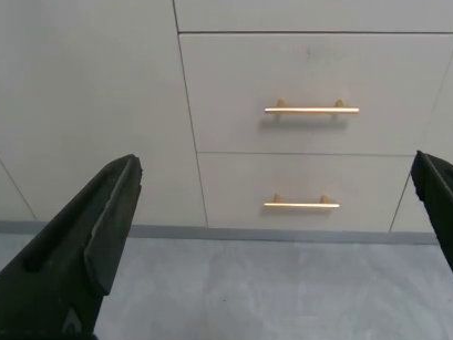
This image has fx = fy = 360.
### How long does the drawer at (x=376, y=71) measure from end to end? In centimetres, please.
40.9 cm.

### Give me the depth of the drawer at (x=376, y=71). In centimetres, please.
56.8 cm.

